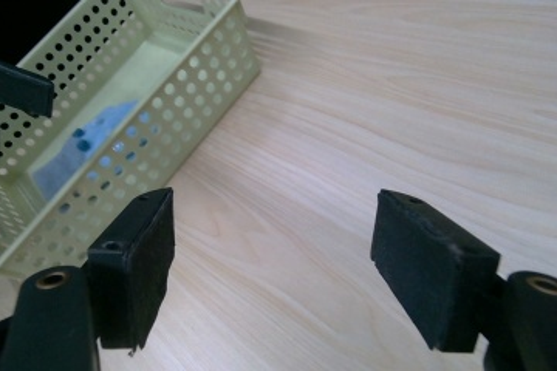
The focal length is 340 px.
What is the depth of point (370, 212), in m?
0.232
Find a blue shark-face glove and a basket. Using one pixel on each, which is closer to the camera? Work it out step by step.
Blue shark-face glove: pixel (51, 176), depth ≈ 33.0 cm
Basket: pixel (155, 51), depth ≈ 41.9 cm
Comparison: 33.0 < 41.9
Answer: blue shark-face glove
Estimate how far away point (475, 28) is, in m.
0.266
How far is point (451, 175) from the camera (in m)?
0.223
